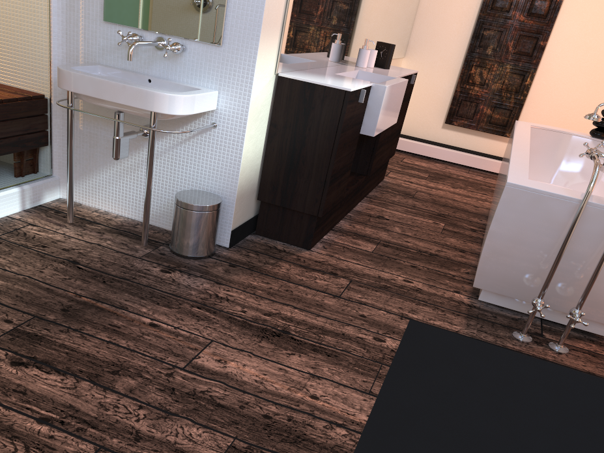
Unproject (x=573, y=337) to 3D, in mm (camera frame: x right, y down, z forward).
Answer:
(1249, 509, 2616)

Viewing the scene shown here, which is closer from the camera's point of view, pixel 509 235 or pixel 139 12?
pixel 509 235

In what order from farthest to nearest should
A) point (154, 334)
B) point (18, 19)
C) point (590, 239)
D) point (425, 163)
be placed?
point (425, 163) > point (18, 19) > point (590, 239) > point (154, 334)

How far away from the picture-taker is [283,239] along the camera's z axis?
3088 millimetres

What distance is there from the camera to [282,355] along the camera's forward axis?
211 centimetres

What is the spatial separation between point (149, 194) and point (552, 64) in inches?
164

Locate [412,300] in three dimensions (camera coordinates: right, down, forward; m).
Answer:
(0.52, 0.35, 2.69)

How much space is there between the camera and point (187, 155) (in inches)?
111

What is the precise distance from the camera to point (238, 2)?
8.21 ft

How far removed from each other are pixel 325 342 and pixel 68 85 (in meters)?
1.54

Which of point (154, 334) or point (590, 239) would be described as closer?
point (154, 334)

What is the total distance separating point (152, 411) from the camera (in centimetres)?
173

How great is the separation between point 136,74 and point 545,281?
203 centimetres

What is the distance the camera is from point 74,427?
1.62 metres

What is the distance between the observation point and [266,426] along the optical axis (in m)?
1.75

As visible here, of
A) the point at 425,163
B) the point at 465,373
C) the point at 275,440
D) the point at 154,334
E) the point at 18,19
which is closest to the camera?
the point at 465,373

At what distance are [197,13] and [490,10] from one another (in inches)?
141

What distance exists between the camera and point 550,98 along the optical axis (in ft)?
17.5

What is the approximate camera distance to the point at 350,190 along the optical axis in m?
3.54

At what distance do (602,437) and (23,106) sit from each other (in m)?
2.81

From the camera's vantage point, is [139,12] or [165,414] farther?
[139,12]

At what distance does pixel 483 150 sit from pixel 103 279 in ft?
14.1

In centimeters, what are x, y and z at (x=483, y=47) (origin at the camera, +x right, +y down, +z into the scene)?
(166, -163, 536)
